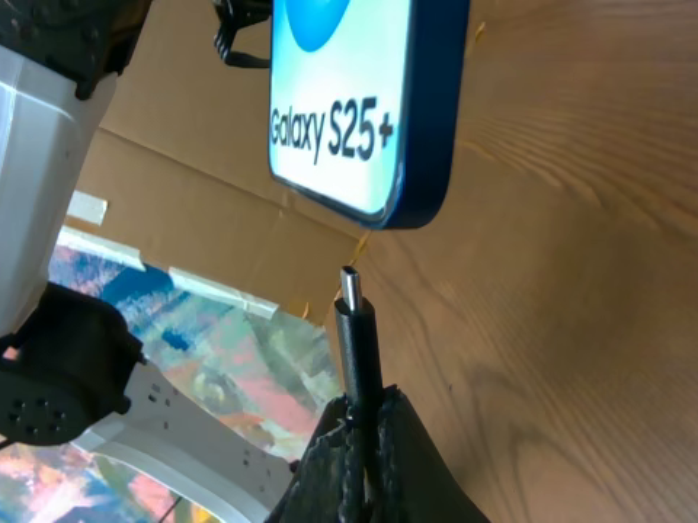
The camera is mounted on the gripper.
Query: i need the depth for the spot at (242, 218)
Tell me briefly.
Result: The spot at (242, 218) has a depth from the camera of 914 millimeters.
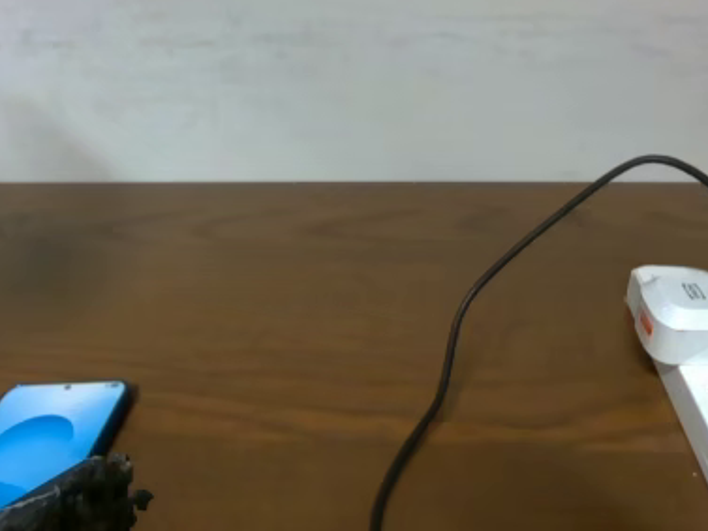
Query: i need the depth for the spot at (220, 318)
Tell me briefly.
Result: The spot at (220, 318) has a depth from the camera of 435 millimeters.
